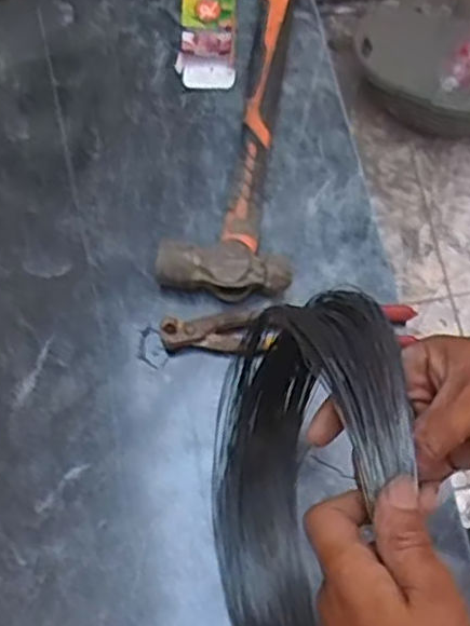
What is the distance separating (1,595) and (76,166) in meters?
0.403

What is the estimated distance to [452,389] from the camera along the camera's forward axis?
14.32 inches

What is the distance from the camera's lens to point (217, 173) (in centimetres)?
74.3

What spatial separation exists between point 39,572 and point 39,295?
24.9cm

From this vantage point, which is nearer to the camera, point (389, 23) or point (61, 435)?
point (61, 435)

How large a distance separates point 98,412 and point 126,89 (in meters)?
0.332

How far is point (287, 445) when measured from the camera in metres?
0.603

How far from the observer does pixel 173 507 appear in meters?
0.612

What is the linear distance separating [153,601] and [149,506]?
0.078 meters

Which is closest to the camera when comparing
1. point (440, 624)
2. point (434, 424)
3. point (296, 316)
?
point (440, 624)

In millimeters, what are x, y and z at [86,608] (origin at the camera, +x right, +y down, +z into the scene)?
(-119, 236, 579)

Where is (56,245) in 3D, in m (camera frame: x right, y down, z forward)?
(-0.164, -0.059, 0.720)

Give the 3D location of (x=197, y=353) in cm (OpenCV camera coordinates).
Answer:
(-3.3, 3.7, 66.6)

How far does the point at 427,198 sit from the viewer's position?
1.619 m

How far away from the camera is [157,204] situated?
28.83 inches

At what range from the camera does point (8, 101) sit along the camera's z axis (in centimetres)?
78.9

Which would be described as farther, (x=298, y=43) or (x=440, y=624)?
(x=298, y=43)

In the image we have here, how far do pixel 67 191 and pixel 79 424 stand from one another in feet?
0.762

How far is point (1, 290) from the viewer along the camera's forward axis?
0.702 metres

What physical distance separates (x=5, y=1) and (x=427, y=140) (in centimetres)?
104.7

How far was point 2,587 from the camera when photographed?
590 millimetres

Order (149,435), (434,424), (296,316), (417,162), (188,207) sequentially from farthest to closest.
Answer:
(417,162) → (188,207) → (149,435) → (296,316) → (434,424)

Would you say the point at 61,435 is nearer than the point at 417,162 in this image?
Yes
